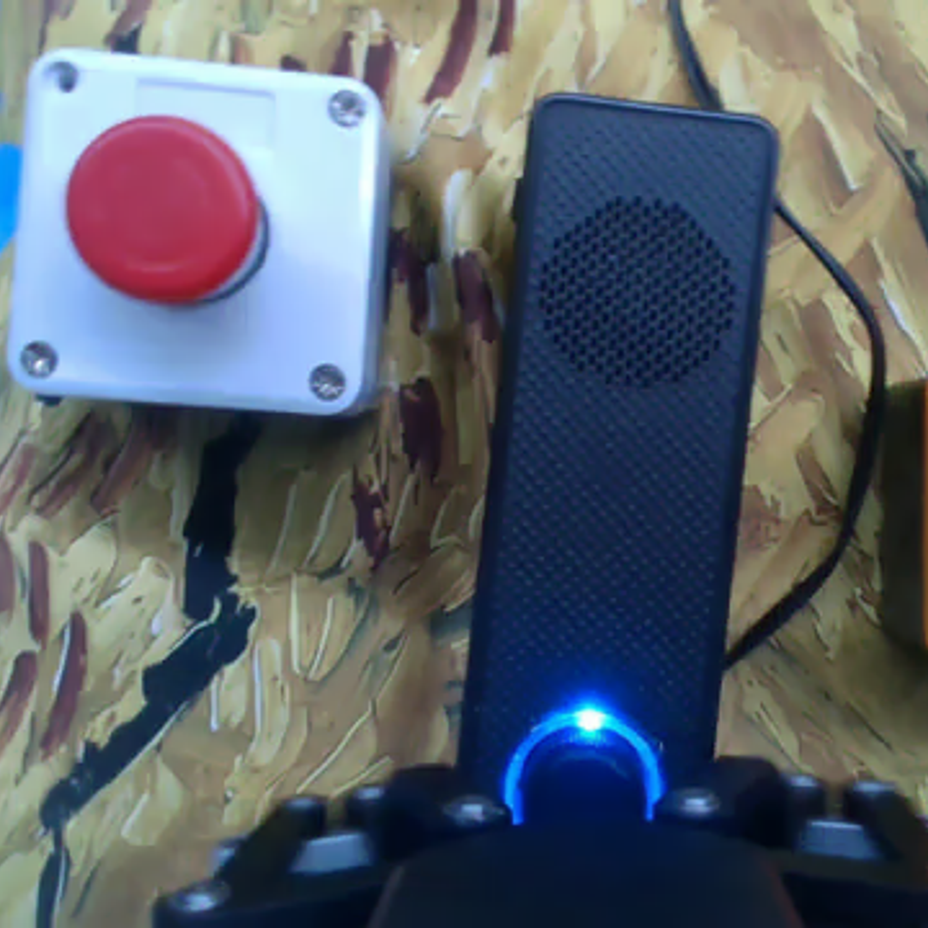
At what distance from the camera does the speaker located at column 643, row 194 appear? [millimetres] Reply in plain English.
Along the camera's viewing axis, the speaker located at column 643, row 194 is 268mm out.

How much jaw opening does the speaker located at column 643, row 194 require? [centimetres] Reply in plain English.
The real width of the speaker located at column 643, row 194 is roughly 5.7cm.

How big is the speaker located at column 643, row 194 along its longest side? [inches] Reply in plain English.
The length of the speaker located at column 643, row 194 is about 5.8in.

